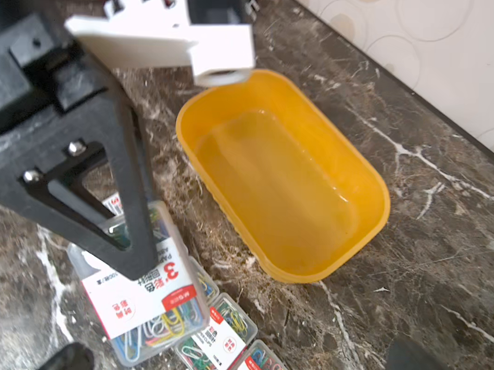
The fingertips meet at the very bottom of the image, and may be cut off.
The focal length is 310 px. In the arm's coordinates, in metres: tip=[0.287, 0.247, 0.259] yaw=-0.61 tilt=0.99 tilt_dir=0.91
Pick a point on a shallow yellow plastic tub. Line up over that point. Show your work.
Shallow yellow plastic tub: at (298, 190)
Going straight down, the gripper lands at: (222, 367)
Error right in the image ≈ 0.092 m
Error up in the image ≈ 0.185 m
Image right, in the arm's axes = (cos(yaw), sin(yaw)) = (cos(-0.61), sin(-0.61)) = (0.820, -0.573)
Image up, in the arm's axes = (-sin(yaw), cos(yaw)) = (0.573, 0.820)
Move = error right · image right + error up · image up = 0.092 · (0.820, -0.573) + 0.185 · (0.573, 0.820) = (0.181, 0.099) m
New position = tip + move = (0.287, 0.247) + (0.181, 0.099) = (0.468, 0.346) m
Length of the move = √(0.181² + 0.099²) = 0.206 m
Already lined up (within 0.02 m)? 0.206 ≥ 0.02, so no
